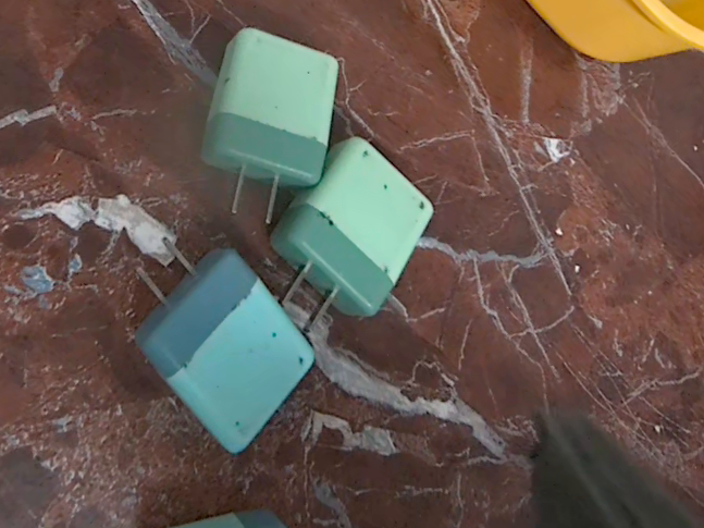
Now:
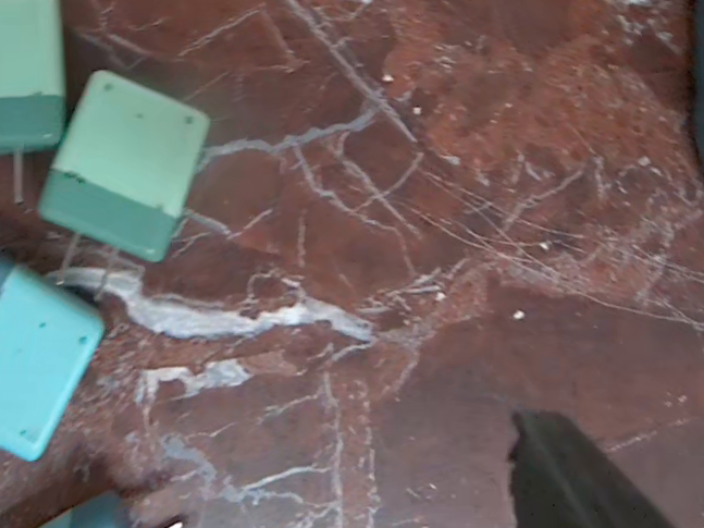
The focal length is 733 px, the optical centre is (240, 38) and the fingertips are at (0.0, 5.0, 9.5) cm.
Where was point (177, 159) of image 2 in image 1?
[405, 236]
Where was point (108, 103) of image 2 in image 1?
[364, 168]
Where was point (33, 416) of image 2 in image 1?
[248, 412]
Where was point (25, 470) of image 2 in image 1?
[199, 463]
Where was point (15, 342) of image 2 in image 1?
[250, 341]
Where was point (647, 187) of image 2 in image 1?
out of view
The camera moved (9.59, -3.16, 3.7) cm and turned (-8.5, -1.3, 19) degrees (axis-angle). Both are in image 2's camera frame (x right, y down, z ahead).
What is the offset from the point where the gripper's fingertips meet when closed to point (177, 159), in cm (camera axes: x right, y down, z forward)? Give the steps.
Match in image 1: (405, 236)
Lens distortion: small
Corrected for the turn = (405, 236) rotated by (8.5, 1.3, -19) degrees = (455, 60)
Parallax in x = 455 − 177 = 278 px
Pixels from centre = 455 − 240 = 215 px
Depth = (focal length × move right − pixels from centre × move ahead) / parallax = (733 × 9.59 − 215 × 3.7) / 278 = (7029.47 − 795.5) / 278 = 6233.97 / 278 = 22.4 cm
Right of the camera ≈ -1.9 cm
Down from the camera ≈ 3.5 cm
Offset = (right, down, depth) − fingertips = (-1.9, 3.5, 22.4) − (0.0, 5.0, 9.5) = (-1.9, -1.5, 12.9) cm
If I closed now, would that point be between the fingertips? no
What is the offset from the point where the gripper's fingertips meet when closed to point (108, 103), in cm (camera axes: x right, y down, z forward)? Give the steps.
Match in image 1: (364, 168)
Lens distortion: small
Corrected for the turn = (364, 168) rotated by (8.5, 1.3, -19) degrees = (397, 11)
Parallax in x = 397 − 108 = 289 px
Pixels from centre = 397 − 240 = 157 px
Depth = (focal length × move right − pixels from centre × move ahead) / parallax = (733 × 9.59 − 157 × 3.7) / 289 = (7029.47 − 580.9) / 289 = 6448.57 / 289 = 22.3 cm
Right of the camera = (x − centre x) × depth / focal length = (108 − 240) × 22.3 / 733 = -4.0 cm
Down from the camera = (y − centre y) × depth / focal length = (103 − 38) × 22.3 / 733 = 2.0 cm
Offset = (right, down, depth) − fingertips = (-4.0, 2.0, 22.3) − (0.0, 5.0, 9.5) = (-4.0, -3.0, 12.8) cm
If I closed now, would that point be between the fingertips? no
